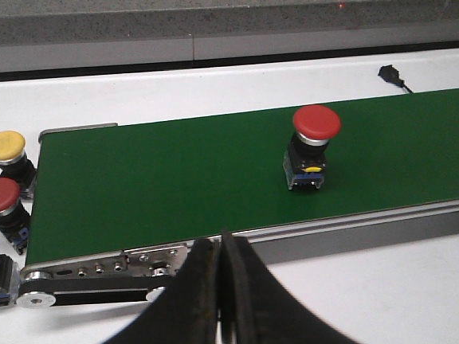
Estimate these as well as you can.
Would the red button at x=315, y=121 go between two walls 80 millimeters apart?

Yes

I'd like to know the distance between the green conveyor belt at x=142, y=185 and the yellow button at x=5, y=145.

142 millimeters

What is the depth value of the red button at x=315, y=121?

312 millimeters

i need the depth for the green conveyor belt at x=142, y=185

366 millimeters

